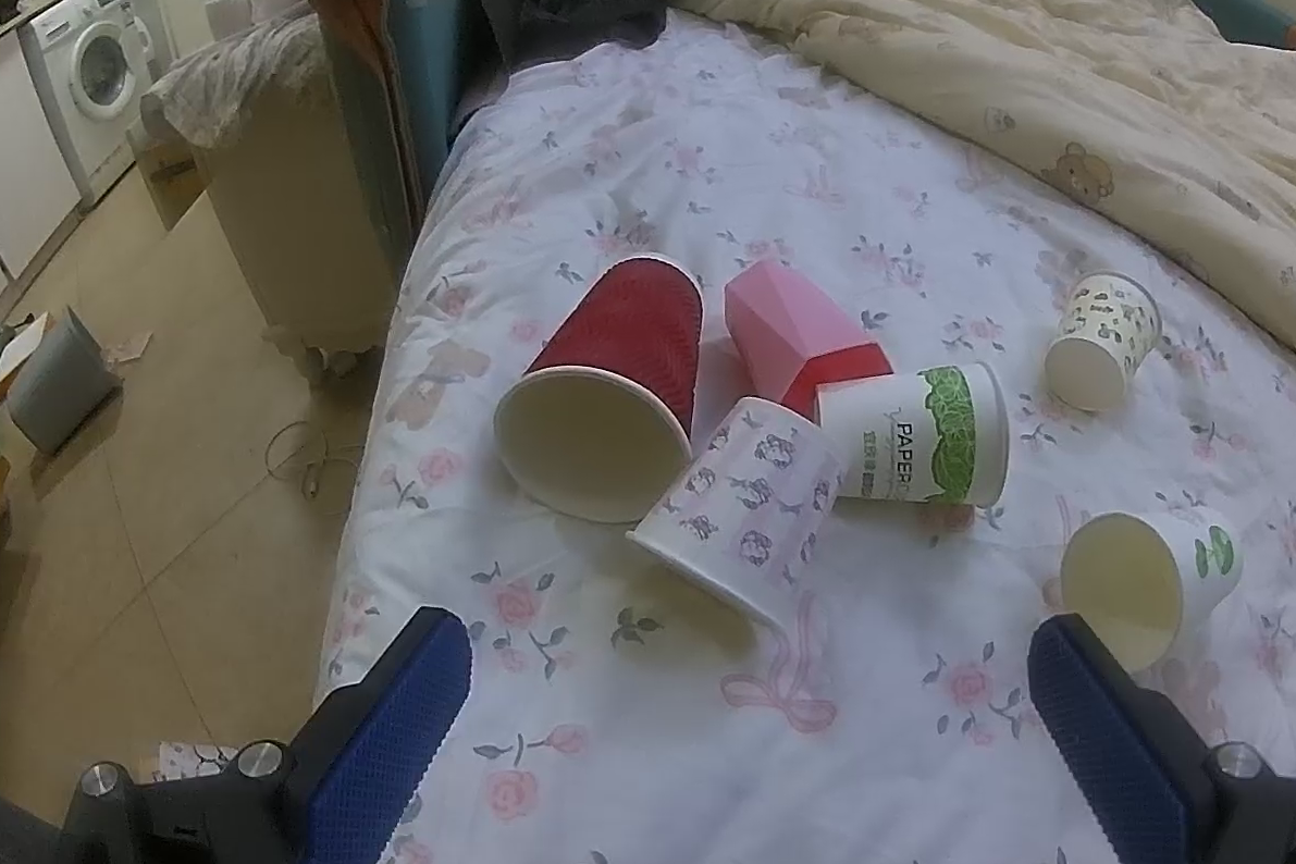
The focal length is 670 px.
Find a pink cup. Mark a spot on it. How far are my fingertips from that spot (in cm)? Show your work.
Where the fingertips would meet: pixel (746, 601), depth ~ 13.1 cm
Pink cup: pixel (799, 338), depth ~ 30.8 cm
Ahead = object depth - fingertip depth = 30.8 - 13.1 = 17.7 cm
Right of the fingertips ~ 2.4 cm
Down from the fingertips ~ -7.5 cm
Distance = sqrt(ahead**2 + right**2 + down**2) = sqrt(17.7**2 + 2.4**2 + (-7.5)**2) = 19.4 cm
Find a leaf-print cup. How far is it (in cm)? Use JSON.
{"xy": [1103, 338], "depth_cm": 34.8}
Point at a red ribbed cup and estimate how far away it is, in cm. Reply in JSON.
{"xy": [614, 393], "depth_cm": 25.5}
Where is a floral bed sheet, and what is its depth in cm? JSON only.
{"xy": [744, 817], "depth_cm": 21.7}
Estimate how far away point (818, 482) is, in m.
0.25
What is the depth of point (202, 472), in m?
0.84
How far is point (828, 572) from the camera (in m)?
0.29
